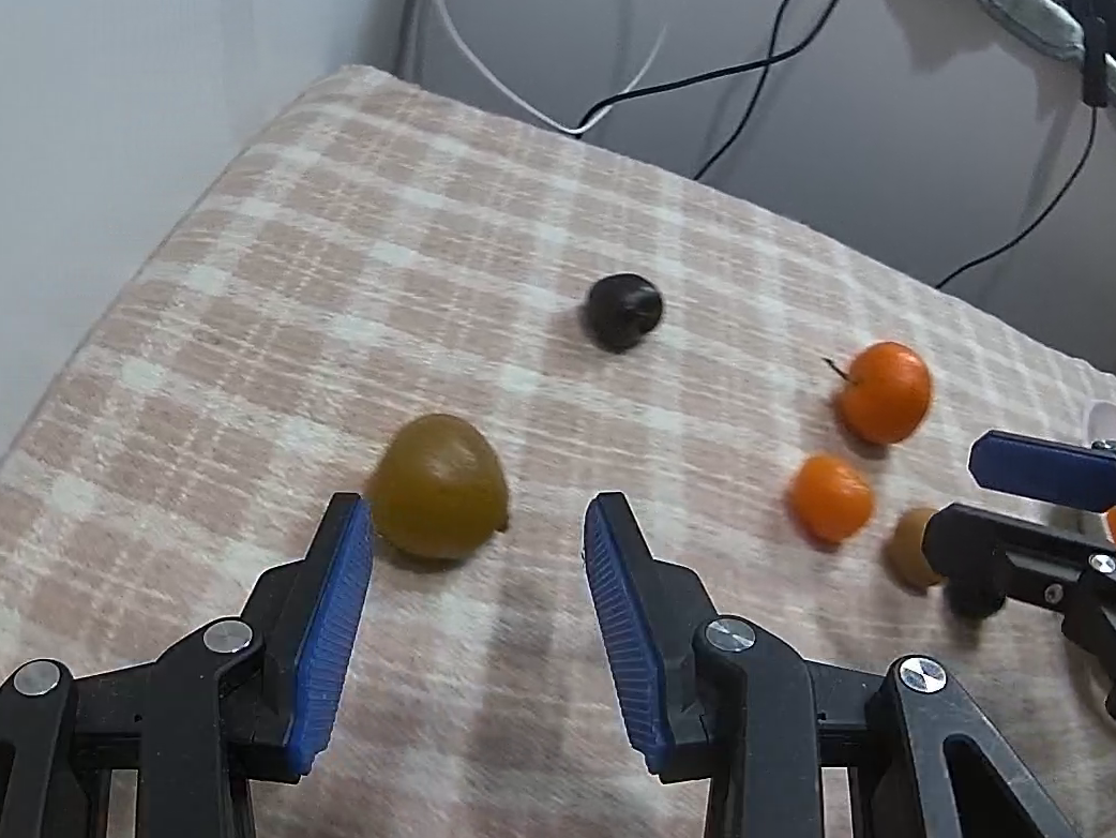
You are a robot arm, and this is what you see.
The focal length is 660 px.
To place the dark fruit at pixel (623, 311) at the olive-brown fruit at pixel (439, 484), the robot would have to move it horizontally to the left in the image.
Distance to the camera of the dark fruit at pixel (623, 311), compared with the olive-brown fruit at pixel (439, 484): farther.
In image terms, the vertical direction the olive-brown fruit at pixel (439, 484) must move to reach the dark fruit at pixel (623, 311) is up.
